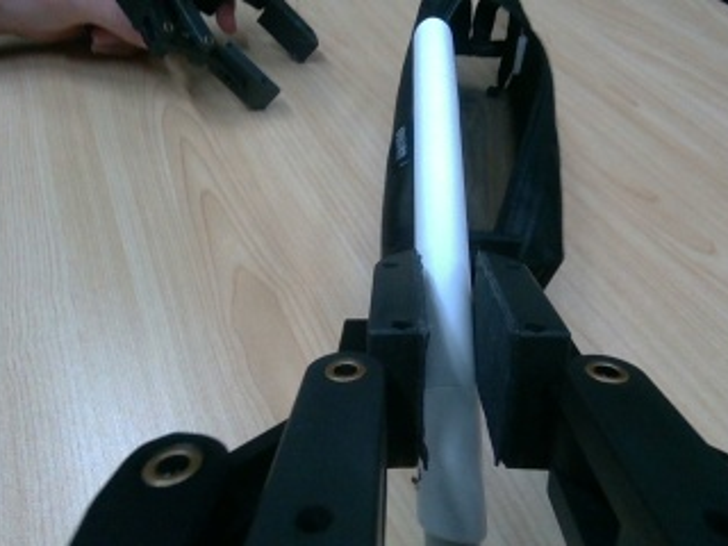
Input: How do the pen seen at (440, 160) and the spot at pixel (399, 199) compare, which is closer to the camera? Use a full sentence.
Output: Measured from the camera, the closer of the pen seen at (440, 160) and the spot at pixel (399, 199) is the pen seen at (440, 160).
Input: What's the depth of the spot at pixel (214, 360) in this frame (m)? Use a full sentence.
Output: The spot at pixel (214, 360) sits 0.212 meters from the camera.
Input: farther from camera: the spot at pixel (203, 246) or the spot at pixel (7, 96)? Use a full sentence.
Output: In terms of distance to the camera, between the spot at pixel (203, 246) and the spot at pixel (7, 96) the larger belongs to the spot at pixel (7, 96).
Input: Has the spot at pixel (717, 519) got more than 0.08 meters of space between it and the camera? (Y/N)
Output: N
